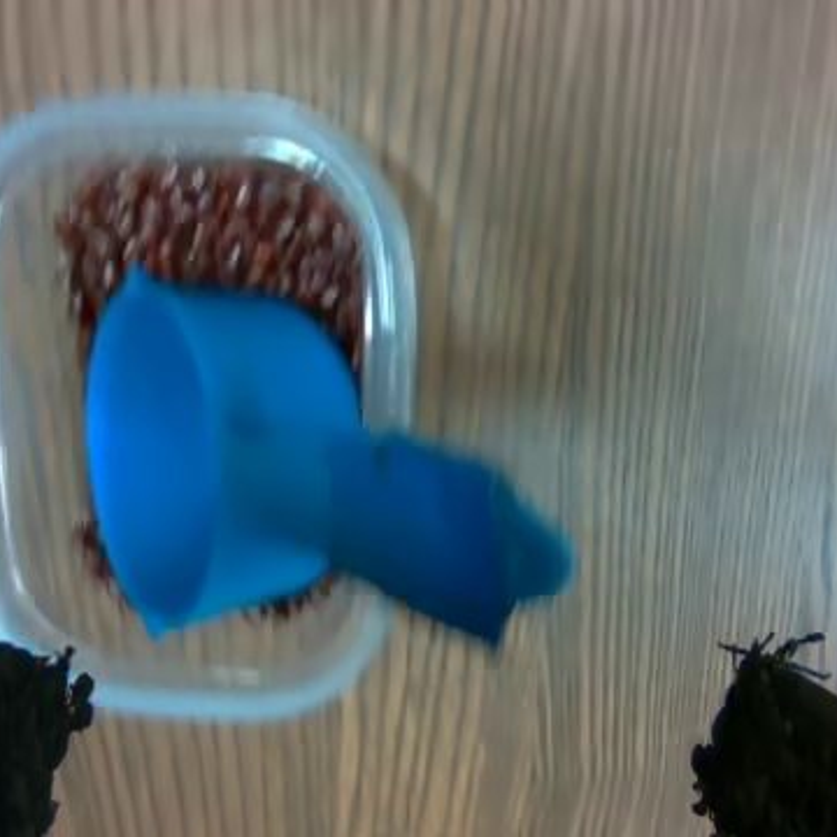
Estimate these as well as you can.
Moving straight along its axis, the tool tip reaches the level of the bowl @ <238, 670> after 4 inches.
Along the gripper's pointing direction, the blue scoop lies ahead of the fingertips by 3 inches.
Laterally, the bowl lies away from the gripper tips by 2 inches left.
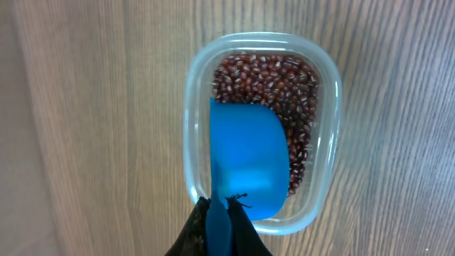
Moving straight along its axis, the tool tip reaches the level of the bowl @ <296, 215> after 3 inches.
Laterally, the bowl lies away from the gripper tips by 2 inches right.
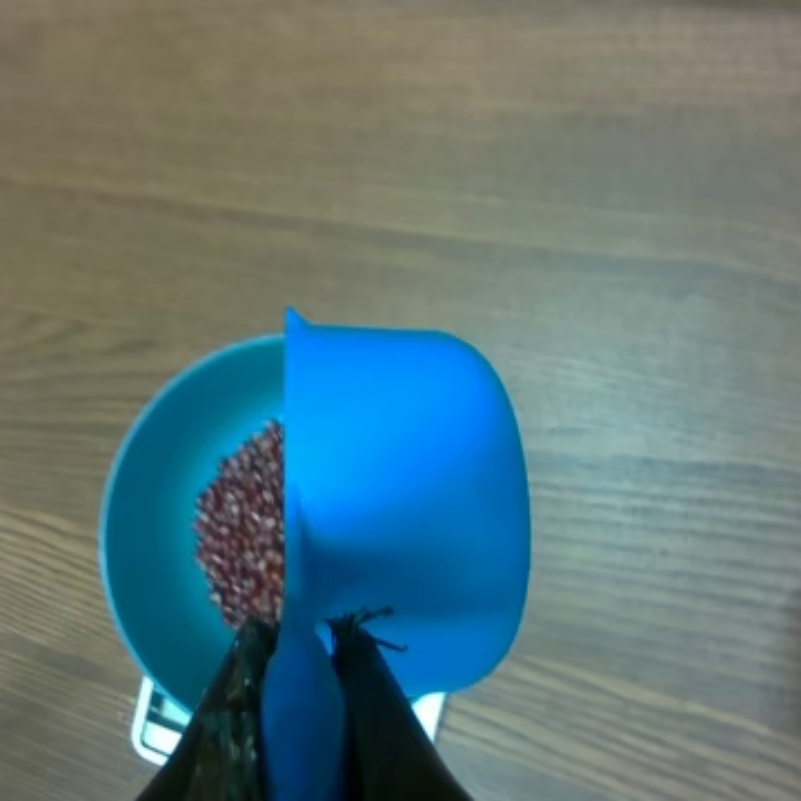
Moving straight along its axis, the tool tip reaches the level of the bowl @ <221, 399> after 10 inches.
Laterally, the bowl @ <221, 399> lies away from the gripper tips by 2 inches left.
